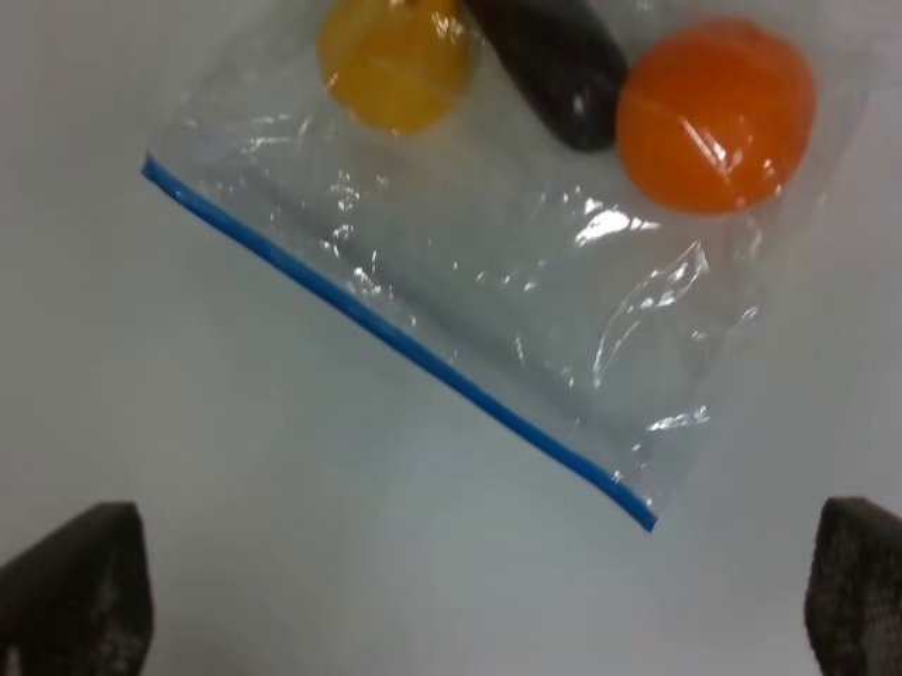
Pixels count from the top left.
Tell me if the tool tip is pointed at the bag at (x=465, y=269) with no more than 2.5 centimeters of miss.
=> nope
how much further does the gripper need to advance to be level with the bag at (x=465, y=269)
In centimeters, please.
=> 29.7 centimeters
